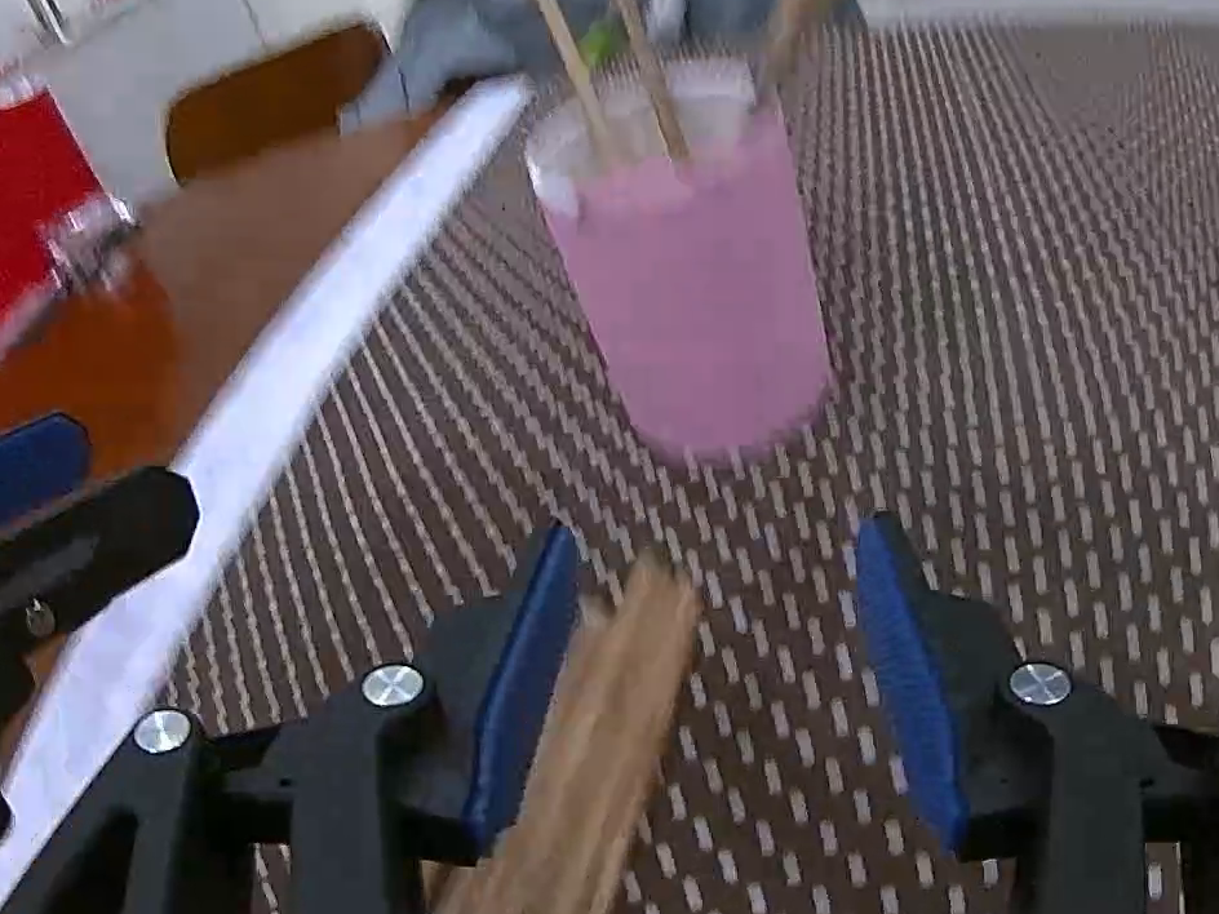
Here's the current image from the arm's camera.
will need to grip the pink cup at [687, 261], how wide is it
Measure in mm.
Approximately 70 mm.

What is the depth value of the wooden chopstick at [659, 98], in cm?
Roughly 24.2 cm from the viewpoint.

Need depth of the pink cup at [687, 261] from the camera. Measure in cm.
The pink cup at [687, 261] sits about 21.7 cm away.

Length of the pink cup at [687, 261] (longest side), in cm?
Looks like 12.5 cm.

